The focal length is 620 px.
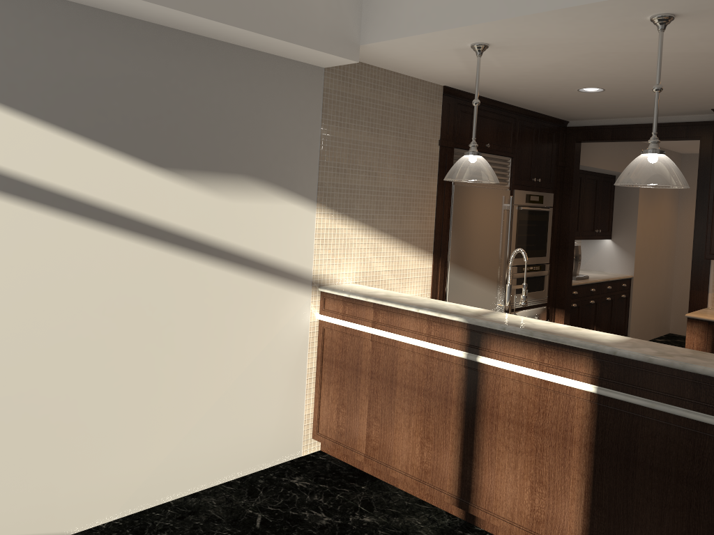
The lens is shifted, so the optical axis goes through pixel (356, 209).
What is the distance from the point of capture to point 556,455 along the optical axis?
112 inches

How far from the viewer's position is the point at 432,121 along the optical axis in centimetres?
473

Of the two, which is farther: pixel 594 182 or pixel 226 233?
pixel 594 182

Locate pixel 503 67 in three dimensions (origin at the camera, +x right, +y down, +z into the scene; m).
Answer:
(0.97, -0.93, 4.06)

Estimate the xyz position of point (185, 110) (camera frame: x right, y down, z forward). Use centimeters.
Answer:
(-90, -52, 323)

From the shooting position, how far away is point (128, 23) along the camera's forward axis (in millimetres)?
2985

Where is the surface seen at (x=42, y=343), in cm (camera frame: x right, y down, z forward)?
(-142, 61, 278)

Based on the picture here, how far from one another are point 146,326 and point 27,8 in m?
1.58

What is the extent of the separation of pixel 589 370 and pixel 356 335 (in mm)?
1443

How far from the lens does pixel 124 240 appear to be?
303cm

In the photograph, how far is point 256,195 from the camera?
3585mm

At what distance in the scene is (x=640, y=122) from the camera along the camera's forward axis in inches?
229

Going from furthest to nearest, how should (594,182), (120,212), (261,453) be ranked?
1. (594,182)
2. (261,453)
3. (120,212)

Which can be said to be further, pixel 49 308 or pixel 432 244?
pixel 432 244

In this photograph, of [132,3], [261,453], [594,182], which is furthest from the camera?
[594,182]

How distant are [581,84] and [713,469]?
281 centimetres

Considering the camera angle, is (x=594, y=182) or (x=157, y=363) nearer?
(x=157, y=363)

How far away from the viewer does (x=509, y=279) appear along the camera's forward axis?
3.53m

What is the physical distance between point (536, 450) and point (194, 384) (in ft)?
5.90

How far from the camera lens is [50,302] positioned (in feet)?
9.17

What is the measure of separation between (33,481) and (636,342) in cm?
281

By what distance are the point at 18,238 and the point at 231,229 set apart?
1.10 metres

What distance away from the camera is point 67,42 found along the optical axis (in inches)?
110
